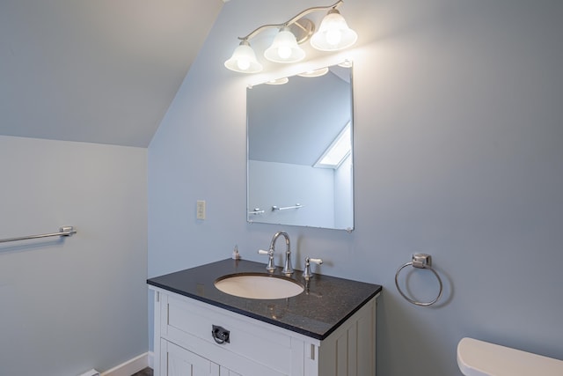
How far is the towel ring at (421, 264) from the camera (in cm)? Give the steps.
Edge pixels: (419, 252), (419, 306)
True span ≈ 20.2 cm
Span in the image = 306 - 252 = 54 px
Focal length ≈ 310 px
Distance from the camera = focal length × true span / span in the image = 310 × 20.2 / 54 = 116.0 cm
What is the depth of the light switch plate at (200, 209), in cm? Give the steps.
Edge pixels: (201, 200), (201, 220)
True span ≈ 12.1 cm
Span in the image = 220 - 200 = 20 px
Distance from the camera = focal length × true span / span in the image = 310 × 12.1 / 20 = 187.6 cm
